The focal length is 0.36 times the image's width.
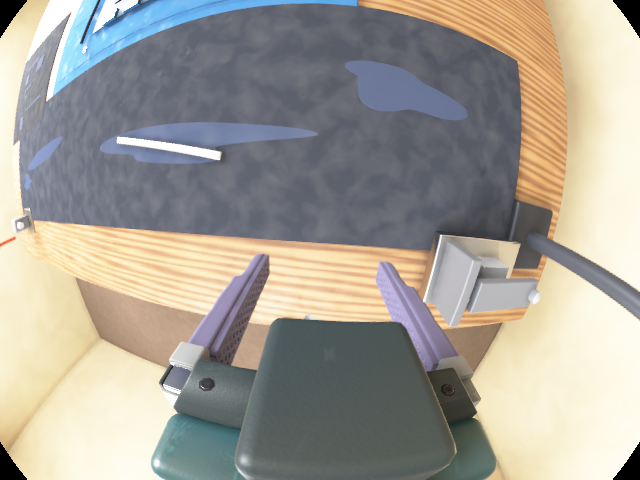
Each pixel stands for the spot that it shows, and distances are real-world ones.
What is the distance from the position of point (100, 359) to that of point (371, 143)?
2.96 metres

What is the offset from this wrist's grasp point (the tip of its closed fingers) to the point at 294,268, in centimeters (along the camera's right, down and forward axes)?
(-4.9, 3.0, 23.9)

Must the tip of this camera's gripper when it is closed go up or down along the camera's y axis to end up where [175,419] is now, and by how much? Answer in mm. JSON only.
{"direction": "down", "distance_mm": 21}

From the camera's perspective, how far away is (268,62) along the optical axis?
0.28 meters

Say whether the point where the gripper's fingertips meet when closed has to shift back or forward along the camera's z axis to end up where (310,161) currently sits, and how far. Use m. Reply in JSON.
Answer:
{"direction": "forward", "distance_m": 0.172}

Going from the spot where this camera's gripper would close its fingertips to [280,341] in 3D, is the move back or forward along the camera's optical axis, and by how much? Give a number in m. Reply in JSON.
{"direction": "back", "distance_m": 0.127}

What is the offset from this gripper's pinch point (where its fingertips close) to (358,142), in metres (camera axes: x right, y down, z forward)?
(0.057, -0.172, 0.160)

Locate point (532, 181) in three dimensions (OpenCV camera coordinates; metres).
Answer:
(0.463, -0.128, 0.332)

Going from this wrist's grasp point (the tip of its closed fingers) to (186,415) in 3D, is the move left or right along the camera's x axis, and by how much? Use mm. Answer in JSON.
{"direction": "left", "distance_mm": 35}

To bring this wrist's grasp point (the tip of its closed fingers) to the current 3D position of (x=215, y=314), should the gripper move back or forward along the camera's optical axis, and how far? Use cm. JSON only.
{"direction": "back", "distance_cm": 7.6}

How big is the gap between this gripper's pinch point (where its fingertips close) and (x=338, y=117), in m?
0.26

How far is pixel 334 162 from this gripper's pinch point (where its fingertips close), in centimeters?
22.3

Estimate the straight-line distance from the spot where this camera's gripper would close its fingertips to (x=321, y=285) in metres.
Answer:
0.26

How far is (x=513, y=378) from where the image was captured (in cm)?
103.4

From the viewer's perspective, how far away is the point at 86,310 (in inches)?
57.42

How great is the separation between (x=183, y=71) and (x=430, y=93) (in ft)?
1.43

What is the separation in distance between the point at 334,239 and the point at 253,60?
337 millimetres

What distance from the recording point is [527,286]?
0.28m

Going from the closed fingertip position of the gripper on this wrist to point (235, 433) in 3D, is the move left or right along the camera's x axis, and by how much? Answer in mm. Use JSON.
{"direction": "left", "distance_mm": 22}

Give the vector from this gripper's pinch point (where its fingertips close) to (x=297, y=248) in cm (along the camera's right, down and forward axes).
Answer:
(-4.2, -0.6, 22.6)
